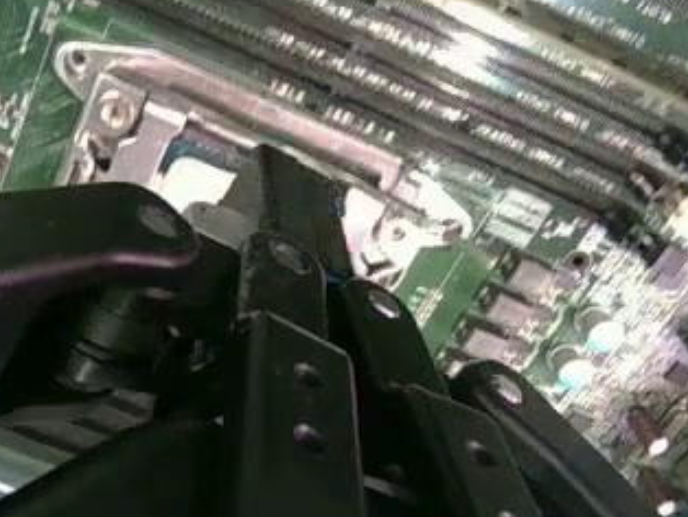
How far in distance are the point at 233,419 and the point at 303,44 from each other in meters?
0.12

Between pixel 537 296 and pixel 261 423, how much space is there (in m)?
0.15

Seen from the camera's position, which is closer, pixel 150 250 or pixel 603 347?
pixel 150 250

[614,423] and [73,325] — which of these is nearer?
[73,325]

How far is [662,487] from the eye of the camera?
0.25 m

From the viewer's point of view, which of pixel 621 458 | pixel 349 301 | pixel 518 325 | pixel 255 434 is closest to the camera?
pixel 255 434

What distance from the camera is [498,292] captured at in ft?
0.72

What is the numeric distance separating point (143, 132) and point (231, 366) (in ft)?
0.36

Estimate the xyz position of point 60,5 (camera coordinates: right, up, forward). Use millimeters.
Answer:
(-62, 56, 183)

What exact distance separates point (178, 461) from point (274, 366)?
0.01 m

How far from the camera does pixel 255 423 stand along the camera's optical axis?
82mm

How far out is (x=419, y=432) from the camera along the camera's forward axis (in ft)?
0.33

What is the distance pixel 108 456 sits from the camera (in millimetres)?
79

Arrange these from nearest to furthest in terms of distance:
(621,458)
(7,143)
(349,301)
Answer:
(349,301) → (7,143) → (621,458)

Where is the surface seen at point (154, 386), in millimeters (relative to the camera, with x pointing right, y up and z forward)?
(-24, -17, 110)

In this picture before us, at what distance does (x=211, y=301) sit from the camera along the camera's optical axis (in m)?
0.11

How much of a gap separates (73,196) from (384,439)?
0.05 meters

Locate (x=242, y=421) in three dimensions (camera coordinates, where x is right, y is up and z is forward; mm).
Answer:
(-10, -16, 83)

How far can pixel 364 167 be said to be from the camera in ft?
0.66

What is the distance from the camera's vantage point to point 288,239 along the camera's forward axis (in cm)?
12.8

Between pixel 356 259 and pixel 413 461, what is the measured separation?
113 mm

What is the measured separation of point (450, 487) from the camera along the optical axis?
9.1 cm

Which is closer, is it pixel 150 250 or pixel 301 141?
pixel 150 250
